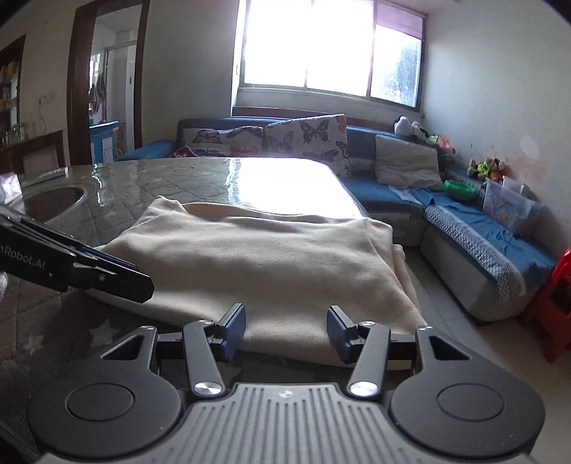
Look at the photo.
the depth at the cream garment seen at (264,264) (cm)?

19.0 centimeters.

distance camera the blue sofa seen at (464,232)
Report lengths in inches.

46.7 inches.

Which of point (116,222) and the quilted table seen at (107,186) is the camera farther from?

The quilted table seen at (107,186).

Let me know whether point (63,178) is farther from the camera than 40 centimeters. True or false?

True.

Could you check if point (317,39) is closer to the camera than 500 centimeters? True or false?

True.

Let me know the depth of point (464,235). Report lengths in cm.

117.5 centimeters.

